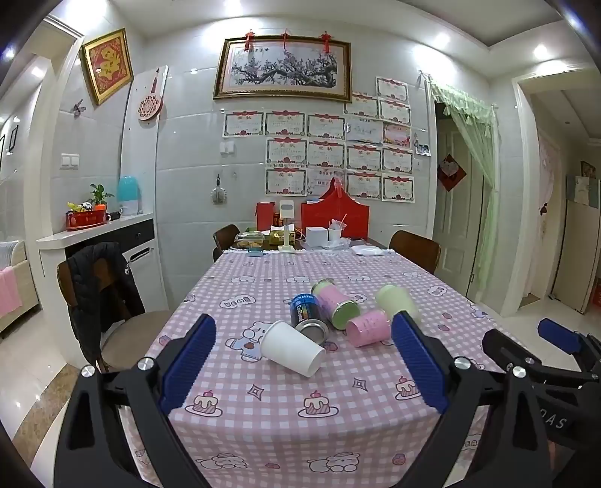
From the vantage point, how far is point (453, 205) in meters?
2.140

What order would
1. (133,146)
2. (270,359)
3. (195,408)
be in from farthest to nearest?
(133,146), (270,359), (195,408)

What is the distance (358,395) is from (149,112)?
190.8 centimetres

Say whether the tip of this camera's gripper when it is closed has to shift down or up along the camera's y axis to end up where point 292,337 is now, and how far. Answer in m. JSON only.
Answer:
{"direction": "down", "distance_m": 0.099}

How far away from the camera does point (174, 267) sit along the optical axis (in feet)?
5.129

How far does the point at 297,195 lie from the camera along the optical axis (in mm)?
1527

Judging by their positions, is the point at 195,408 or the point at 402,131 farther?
the point at 402,131

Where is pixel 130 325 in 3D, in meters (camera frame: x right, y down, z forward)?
(-0.856, 0.369, 0.873)

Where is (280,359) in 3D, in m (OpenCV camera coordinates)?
(-0.034, 0.167, 0.330)

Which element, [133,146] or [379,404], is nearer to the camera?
[379,404]

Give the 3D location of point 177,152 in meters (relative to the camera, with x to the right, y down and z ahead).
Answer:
(-0.883, -0.696, 1.360)

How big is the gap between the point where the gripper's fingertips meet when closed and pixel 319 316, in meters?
0.296

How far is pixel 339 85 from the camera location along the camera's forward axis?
132.4 cm

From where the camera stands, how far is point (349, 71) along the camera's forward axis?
1.292m

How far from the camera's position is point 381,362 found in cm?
36.0

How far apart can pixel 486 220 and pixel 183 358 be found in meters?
2.554

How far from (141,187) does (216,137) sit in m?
0.670

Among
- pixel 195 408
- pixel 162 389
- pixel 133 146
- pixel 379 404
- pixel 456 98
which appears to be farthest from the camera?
pixel 456 98

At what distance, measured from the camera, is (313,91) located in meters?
1.327

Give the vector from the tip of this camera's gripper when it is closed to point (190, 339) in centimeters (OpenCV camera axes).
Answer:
(-5.0, 0.5, -4.2)

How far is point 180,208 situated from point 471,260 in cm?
279.2

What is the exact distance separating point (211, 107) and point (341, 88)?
3.045ft

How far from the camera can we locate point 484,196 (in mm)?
1791

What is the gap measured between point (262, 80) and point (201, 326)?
5.602 feet

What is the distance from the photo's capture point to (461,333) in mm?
412

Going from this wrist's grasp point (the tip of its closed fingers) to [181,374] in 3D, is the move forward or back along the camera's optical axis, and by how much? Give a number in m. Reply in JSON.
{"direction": "back", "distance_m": 0.055}

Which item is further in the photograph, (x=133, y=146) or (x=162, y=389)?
(x=133, y=146)
